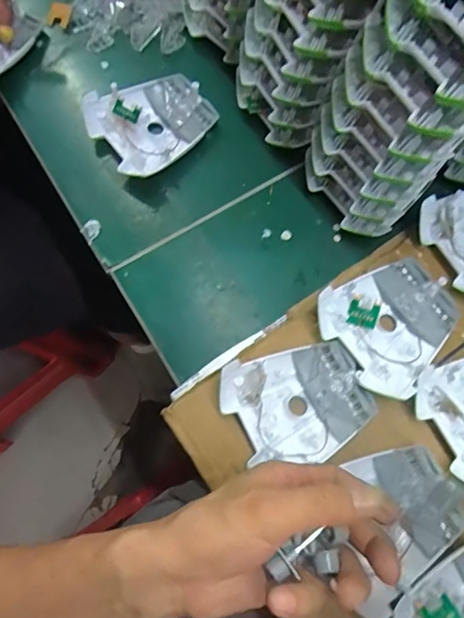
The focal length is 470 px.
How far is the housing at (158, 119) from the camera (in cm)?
45.1
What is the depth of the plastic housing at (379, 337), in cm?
38.9
